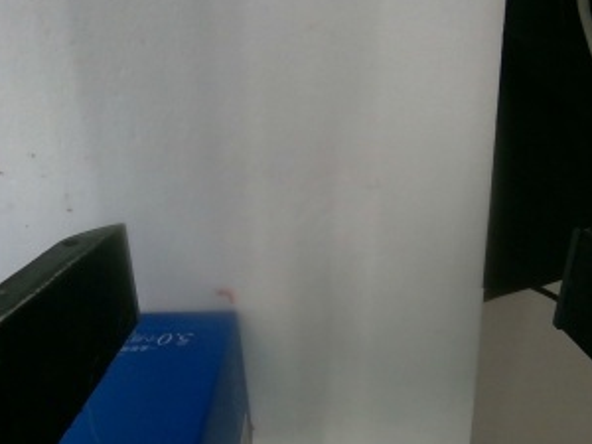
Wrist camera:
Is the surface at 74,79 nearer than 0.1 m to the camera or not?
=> No
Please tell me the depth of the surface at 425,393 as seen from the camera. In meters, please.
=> Roughly 0.265 m
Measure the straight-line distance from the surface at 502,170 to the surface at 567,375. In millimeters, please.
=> Roughly 1025 mm
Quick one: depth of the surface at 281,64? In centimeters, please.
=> Roughly 20.4 cm
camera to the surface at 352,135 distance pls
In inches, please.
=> Roughly 8.4 in
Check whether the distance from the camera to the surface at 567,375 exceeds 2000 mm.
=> No
